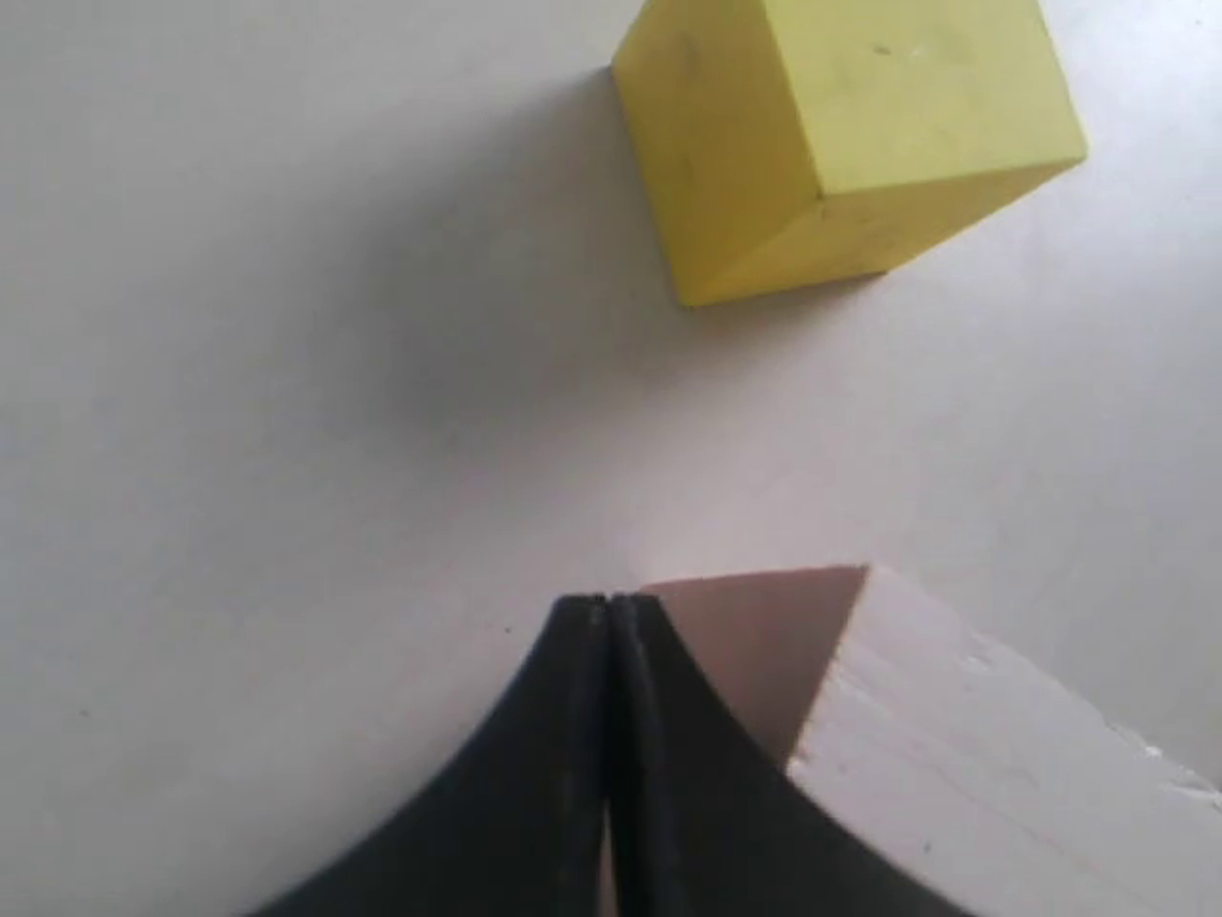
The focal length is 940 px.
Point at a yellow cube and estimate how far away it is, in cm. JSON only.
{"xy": [821, 138], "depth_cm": 15.2}
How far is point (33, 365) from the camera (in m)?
0.161
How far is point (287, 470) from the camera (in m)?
0.171
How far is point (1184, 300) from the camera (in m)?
0.256
